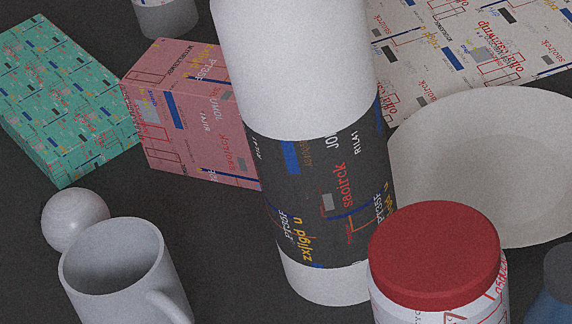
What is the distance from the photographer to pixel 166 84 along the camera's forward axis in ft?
2.470

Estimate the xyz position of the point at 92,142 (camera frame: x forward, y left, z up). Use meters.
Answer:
(0.827, 0.164, 0.016)

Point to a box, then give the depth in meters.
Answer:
(60, 102), 0.871 meters

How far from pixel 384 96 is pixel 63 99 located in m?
0.287

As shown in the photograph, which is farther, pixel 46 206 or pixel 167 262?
pixel 46 206

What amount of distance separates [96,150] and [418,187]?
28.0cm

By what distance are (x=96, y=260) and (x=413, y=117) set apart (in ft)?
0.902

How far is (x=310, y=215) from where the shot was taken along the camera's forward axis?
0.621 meters

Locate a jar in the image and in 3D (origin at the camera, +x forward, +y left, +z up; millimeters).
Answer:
(437, 267), at (503, -78, -54)

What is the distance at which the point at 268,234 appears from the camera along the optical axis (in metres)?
0.745

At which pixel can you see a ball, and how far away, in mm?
(71,215), 731 mm

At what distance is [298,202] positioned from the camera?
2.019 ft

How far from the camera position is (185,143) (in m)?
0.782

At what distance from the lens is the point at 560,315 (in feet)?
1.576

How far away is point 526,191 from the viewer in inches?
28.41

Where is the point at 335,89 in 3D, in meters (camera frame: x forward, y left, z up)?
(0.559, -0.028, 0.042)

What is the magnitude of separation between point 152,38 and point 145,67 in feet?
0.676

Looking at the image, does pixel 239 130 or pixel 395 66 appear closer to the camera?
pixel 239 130

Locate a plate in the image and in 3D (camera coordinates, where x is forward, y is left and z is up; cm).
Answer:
[492,159], at (75.3, -15.9, 0.2)

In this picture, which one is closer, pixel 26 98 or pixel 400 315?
pixel 400 315

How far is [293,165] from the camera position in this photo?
1.947 feet
